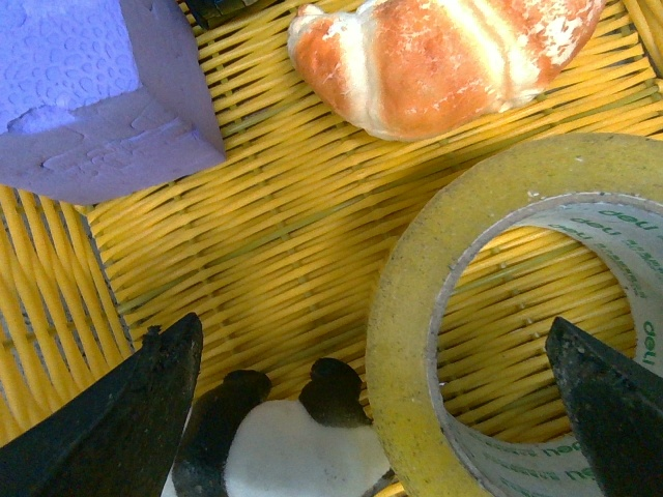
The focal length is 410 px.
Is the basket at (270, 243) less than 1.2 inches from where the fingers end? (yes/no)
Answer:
No.
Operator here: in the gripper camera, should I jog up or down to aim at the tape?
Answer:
Camera frame says up.
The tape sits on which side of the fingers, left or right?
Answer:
I'm going with right.
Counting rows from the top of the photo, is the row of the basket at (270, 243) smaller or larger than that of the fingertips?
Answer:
The row number is smaller for the basket at (270, 243).
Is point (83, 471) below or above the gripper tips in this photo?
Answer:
Point (83, 471) appears below the gripper tips in the photo.
